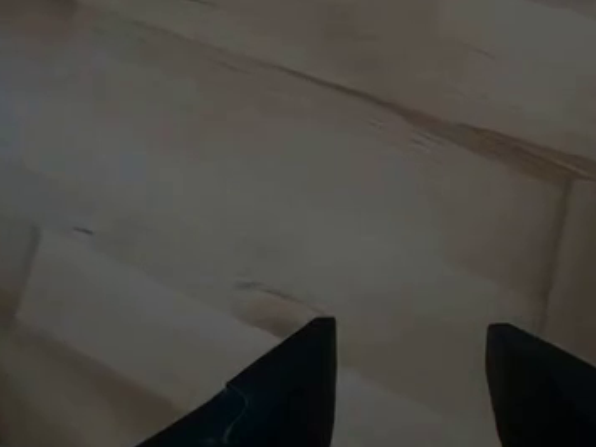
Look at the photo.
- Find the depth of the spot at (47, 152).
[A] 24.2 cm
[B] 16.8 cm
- A
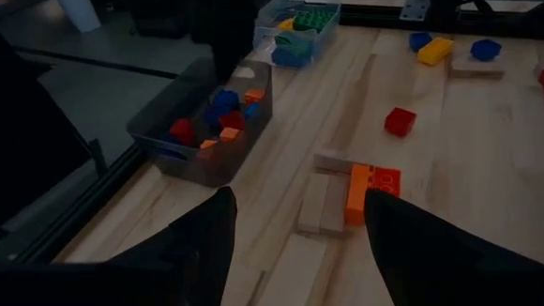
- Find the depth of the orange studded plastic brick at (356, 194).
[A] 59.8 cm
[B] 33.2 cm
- B
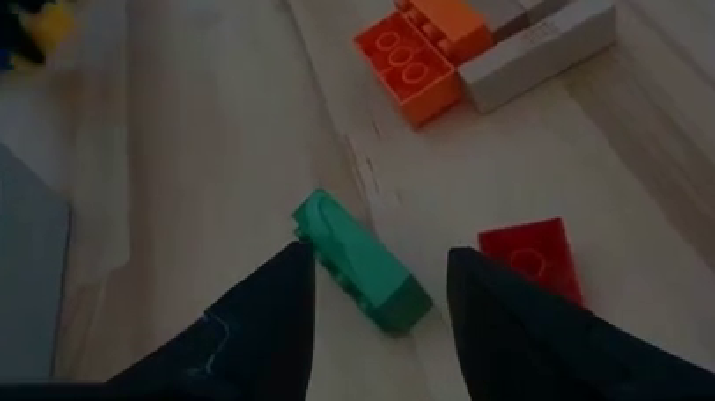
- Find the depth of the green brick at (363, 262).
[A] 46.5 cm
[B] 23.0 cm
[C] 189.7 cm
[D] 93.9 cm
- B
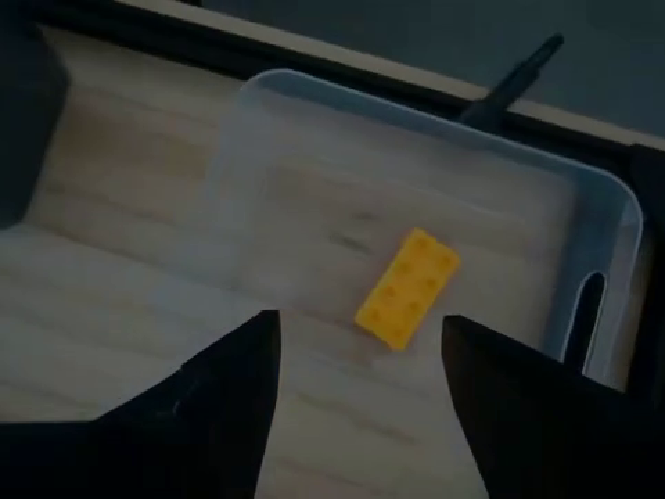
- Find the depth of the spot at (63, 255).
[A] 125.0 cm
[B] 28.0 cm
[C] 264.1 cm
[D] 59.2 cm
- B
